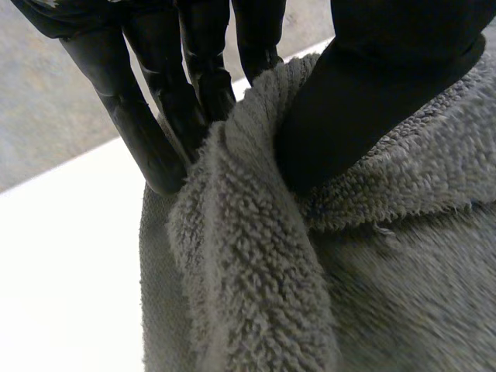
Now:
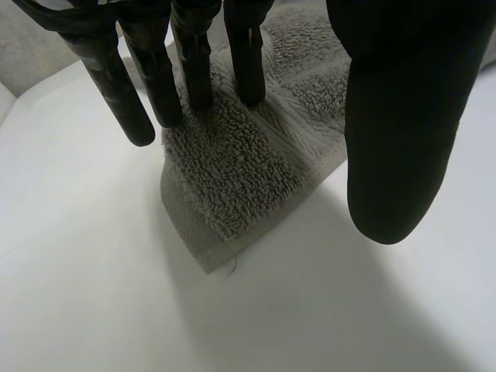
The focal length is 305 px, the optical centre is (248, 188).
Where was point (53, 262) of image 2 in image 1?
out of view
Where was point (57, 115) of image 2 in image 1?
out of view
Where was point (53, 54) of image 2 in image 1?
[7, 172]
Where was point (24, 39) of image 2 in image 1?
out of view
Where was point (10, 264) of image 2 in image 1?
out of view
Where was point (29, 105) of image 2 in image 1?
out of view
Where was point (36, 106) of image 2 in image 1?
out of view
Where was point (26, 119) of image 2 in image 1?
out of view
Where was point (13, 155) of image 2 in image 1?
out of view
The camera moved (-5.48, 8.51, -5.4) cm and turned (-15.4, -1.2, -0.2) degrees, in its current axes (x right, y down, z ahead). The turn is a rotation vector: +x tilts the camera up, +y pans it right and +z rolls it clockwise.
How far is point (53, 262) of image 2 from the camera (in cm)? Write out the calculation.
Match in image 1: out of view, so can't triangulate
Estimated depth ≈ 19.8 cm
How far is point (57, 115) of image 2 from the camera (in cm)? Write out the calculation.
Match in image 1: out of view, so can't triangulate
Estimated depth ≈ 41.4 cm
